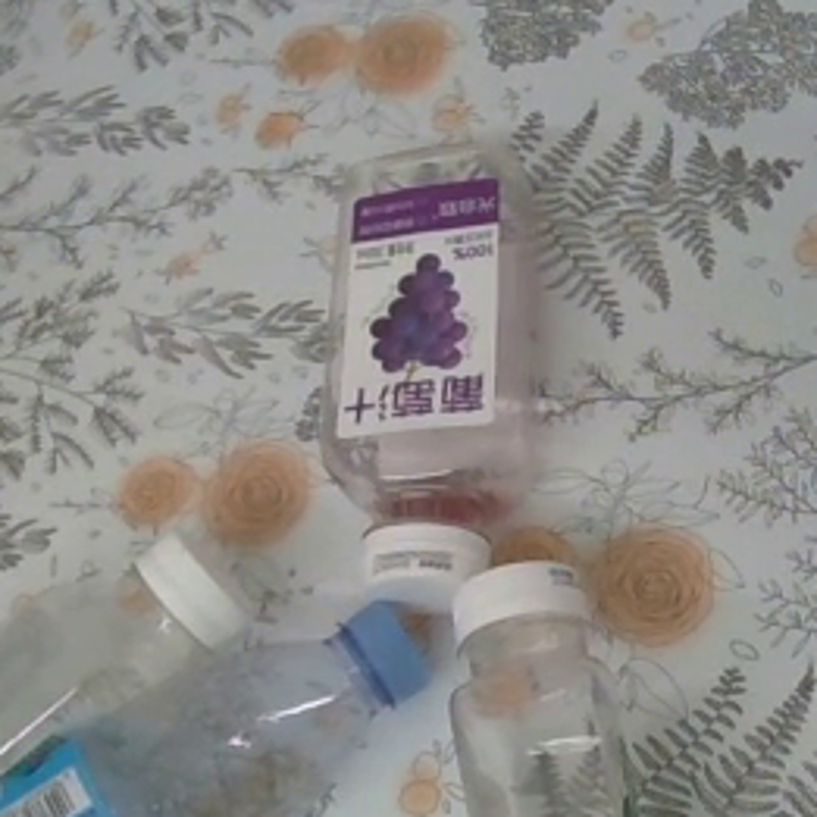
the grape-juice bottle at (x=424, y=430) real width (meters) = 0.07
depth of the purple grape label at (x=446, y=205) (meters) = 0.41
